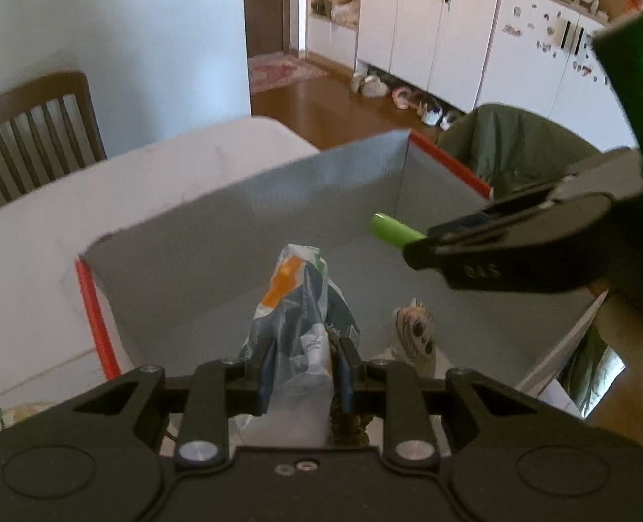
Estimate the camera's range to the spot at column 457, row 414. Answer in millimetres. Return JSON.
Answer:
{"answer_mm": 83}
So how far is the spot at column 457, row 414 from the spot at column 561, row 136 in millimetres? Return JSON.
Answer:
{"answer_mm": 615}
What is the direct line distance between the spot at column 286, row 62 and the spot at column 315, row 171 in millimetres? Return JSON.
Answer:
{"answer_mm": 2805}
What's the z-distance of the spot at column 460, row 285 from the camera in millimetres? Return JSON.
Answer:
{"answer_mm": 157}
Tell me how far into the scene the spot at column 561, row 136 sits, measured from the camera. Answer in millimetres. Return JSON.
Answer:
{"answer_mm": 502}
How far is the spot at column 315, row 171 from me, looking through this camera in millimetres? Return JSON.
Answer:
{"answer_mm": 271}
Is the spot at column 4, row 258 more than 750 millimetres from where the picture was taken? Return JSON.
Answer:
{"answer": false}
